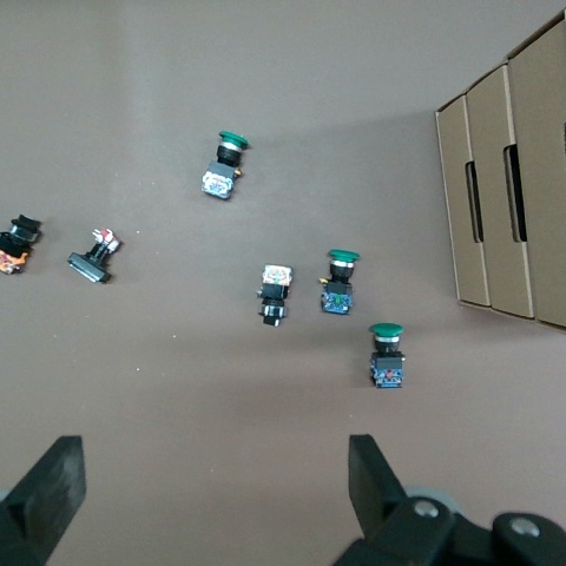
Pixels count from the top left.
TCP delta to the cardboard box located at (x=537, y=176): 260 millimeters right; 125 millimeters up; 231 millimeters forward
